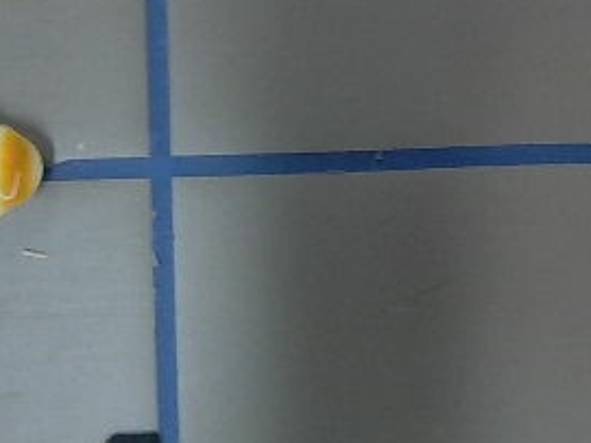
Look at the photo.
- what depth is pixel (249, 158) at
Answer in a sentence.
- The z-distance from the camera to pixel (249, 158) is 46.8 cm.
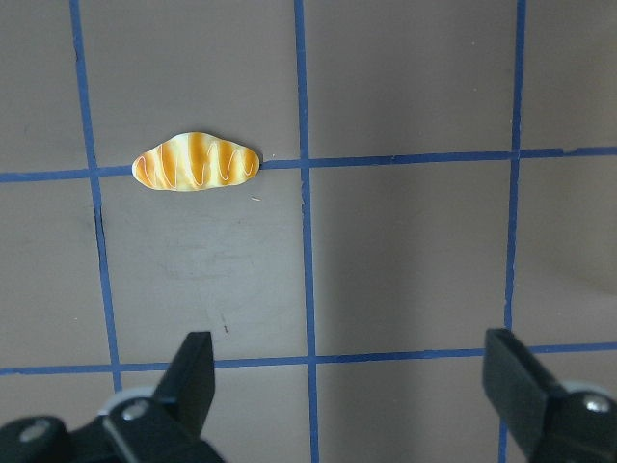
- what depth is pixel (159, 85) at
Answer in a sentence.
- The z-distance from the camera to pixel (159, 85) is 48.3 cm.
